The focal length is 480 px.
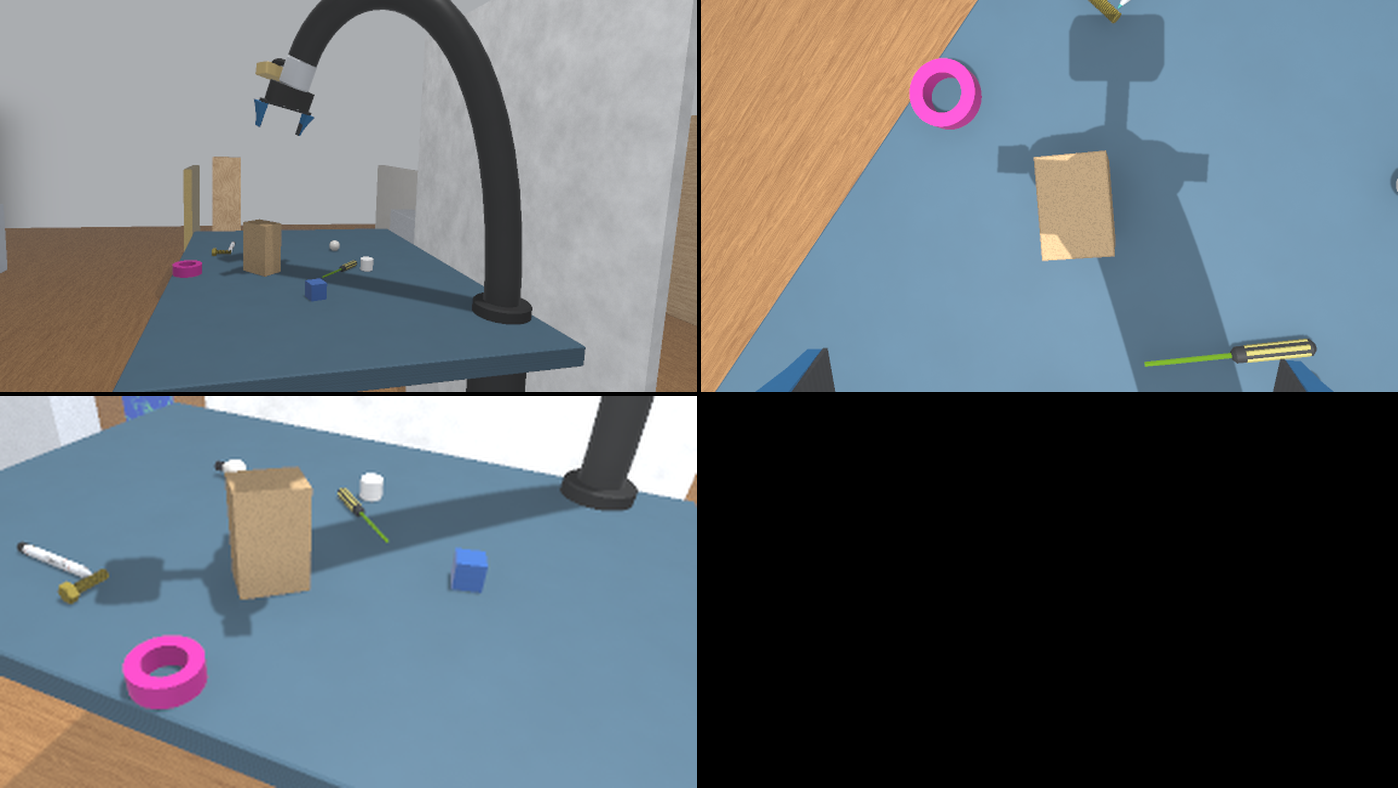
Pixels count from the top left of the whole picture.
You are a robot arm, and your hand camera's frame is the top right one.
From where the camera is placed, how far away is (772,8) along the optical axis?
1261 mm

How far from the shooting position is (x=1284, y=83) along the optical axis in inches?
14.12

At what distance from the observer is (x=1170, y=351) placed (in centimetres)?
37.3

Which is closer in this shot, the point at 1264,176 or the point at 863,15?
the point at 1264,176

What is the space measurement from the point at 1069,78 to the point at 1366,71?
0.717ft

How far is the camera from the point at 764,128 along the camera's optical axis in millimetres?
1269

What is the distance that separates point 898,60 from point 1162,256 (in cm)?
104.0

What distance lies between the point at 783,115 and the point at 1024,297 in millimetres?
1146

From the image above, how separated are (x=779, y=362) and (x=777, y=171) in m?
0.995

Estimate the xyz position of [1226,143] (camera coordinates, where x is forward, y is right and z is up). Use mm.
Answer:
(365, 135, 40)

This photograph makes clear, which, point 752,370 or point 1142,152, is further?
point 752,370

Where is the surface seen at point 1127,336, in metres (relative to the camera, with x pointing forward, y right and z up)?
(0.378, 0.062, -0.111)

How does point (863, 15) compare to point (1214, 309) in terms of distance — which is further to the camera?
point (863, 15)

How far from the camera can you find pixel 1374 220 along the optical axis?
1.152ft

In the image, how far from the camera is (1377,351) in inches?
13.85

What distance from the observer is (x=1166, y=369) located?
0.374 metres

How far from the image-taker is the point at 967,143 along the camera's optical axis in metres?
0.394
